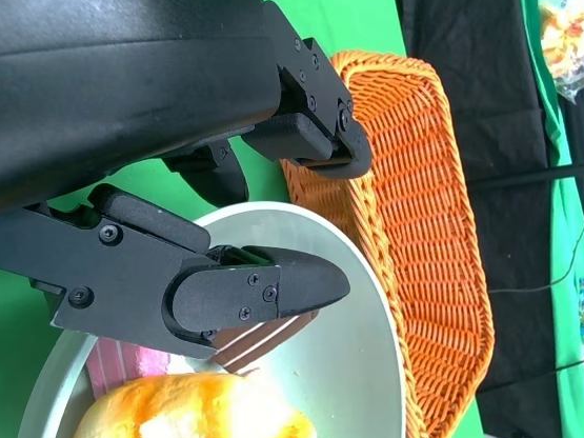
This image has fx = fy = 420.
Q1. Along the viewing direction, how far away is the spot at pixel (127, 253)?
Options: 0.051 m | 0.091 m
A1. 0.091 m

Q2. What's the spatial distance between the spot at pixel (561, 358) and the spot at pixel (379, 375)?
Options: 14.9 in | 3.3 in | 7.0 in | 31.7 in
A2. 31.7 in

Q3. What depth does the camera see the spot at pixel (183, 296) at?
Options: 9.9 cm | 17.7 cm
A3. 9.9 cm

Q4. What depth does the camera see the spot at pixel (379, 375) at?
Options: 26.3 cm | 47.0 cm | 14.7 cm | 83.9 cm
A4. 26.3 cm

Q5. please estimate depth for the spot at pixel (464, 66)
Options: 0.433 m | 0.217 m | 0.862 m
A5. 0.862 m

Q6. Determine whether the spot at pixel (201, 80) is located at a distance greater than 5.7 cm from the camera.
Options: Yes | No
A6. Yes

